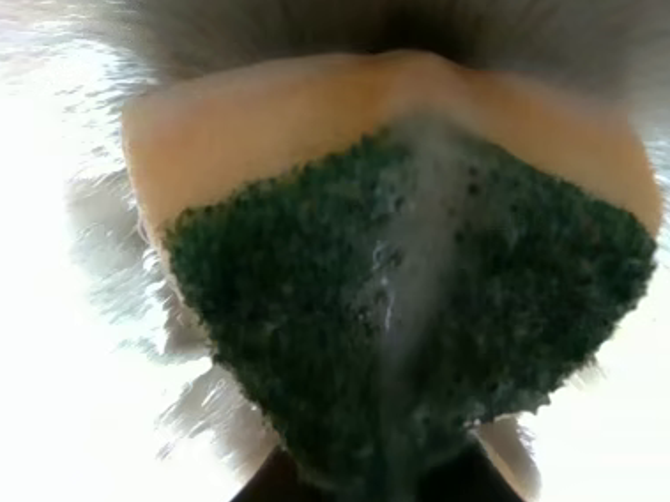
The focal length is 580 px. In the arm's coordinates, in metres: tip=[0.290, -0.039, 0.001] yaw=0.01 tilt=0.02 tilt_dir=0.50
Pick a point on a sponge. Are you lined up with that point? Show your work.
Sponge: at (409, 297)
Going straight down, the gripper lands at: (371, 362)
Error right in the image ≈ 0.003 m
Error up in the image ≈ 0.032 m
Image right, in the arm's axes = (cos(yaw), sin(yaw)) = (cos(0.01), sin(0.01)) = (1.000, 0.010)
Image up, in the arm's axes = (-sin(yaw), cos(yaw)) = (-0.010, 1.000)
Move = error right × image right + error up × image up = 0.003 × (1.000, 0.010) + 0.032 × (-0.010, 1.000) = (0.003, 0.032) m
New position = tip + move = (0.290, -0.039) + (0.003, 0.032) = (0.293, -0.007) m
Distance to move = √(0.003² + 0.032²) = 0.032 m
Lined up (within 0.02 m)? 0.032 ≥ 0.02, so no
